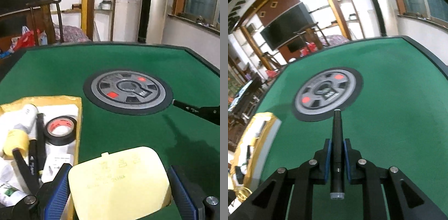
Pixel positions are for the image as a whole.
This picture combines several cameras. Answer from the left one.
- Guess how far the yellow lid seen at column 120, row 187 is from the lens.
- 3.7 inches
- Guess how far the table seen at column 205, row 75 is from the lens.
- 21.7 inches
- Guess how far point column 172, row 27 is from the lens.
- 75.6 inches
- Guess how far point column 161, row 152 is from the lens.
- 10.5 inches
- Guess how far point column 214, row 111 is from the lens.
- 8.7 inches
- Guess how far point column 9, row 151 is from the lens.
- 8.4 inches
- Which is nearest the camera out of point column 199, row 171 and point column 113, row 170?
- Point column 113, row 170
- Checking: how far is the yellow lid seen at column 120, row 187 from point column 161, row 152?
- 7.6 inches
